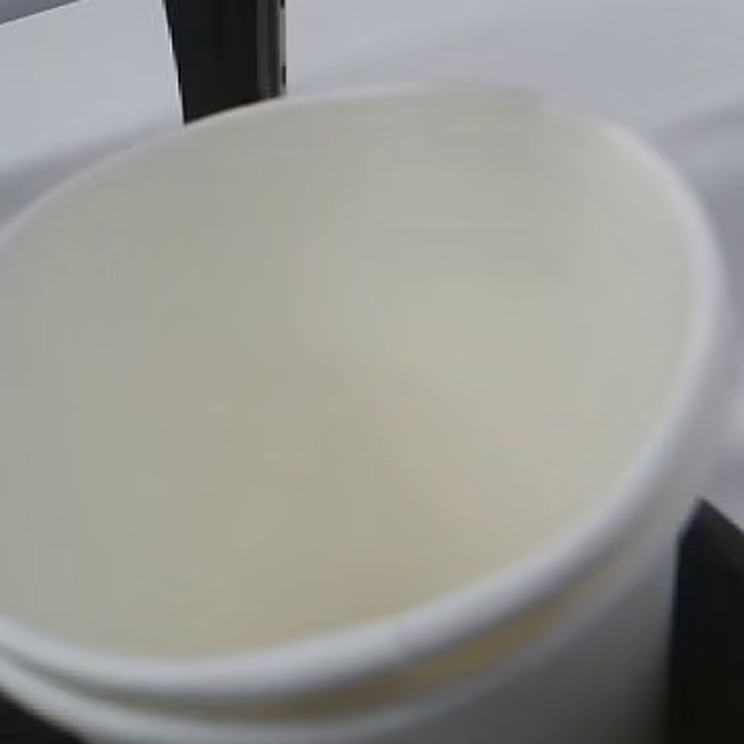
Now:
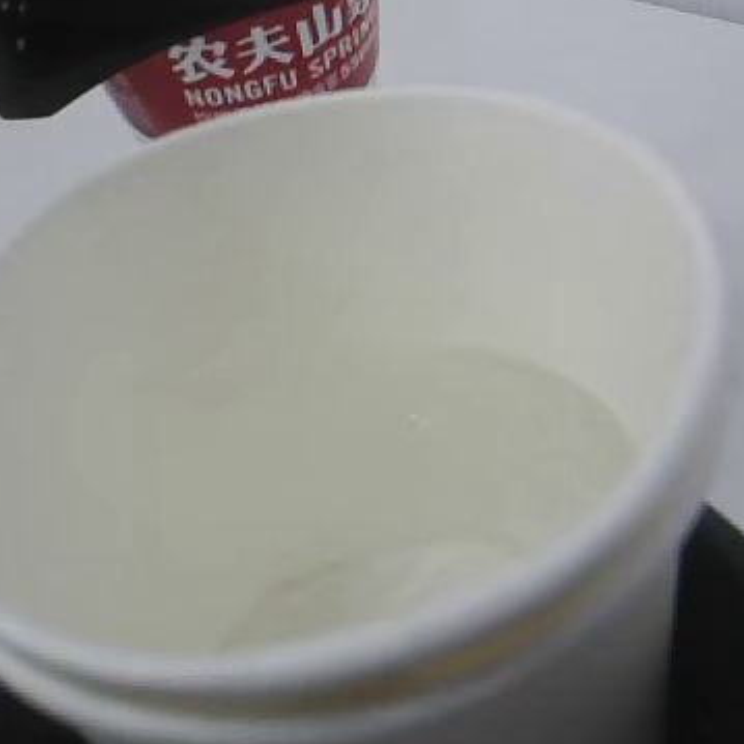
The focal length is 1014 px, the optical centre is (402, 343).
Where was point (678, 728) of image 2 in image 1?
on the gripper
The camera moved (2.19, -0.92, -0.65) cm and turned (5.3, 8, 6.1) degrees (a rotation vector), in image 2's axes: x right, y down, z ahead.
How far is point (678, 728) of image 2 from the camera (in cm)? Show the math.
Match in image 1: it moves with the camera, so can't triangulate
Depth by eye ≈ 10.3 cm
